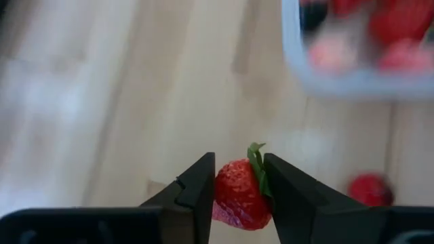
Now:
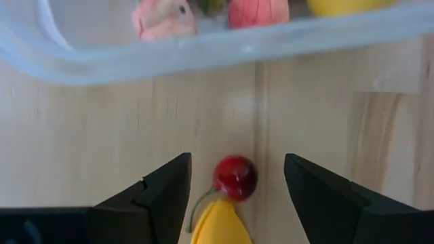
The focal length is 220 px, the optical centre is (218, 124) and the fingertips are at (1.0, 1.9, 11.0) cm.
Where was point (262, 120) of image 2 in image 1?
[393, 154]
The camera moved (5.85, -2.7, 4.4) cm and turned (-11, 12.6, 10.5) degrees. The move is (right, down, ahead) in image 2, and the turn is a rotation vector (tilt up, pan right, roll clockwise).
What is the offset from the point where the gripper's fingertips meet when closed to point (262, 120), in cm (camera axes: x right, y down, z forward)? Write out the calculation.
Same point in image 1: (393, 154)
Lens distortion: small
Corrected for the turn = (393, 154) rotated by (11, -12.6, -10.5) degrees = (324, 86)
Shift in x = 324 − 262 = 62 px
Pixels from centre = 324 − 218 = 106 px
Depth = (focal length × move right − pixels from centre × move ahead) / shift = (220 × 5.85 − 106 × 4.4) / 62 = (1287 − 466.4) / 62 = 820.6 / 62 = 13.2 cm
Right of the camera = (x − centre x) × depth / focal length = (262 − 218) × 13.2 / 220 = 2.6 cm
Down from the camera = (y − centre y) × depth / focal length = (120 − 124) × 13.2 / 220 = -0.2 cm
Offset = (right, down, depth) − fingertips = (2.6, -0.2, 13.2) − (1.0, 1.9, 11.0) = (1.6, -2.1, 2.2) cm
Between the fingers? no
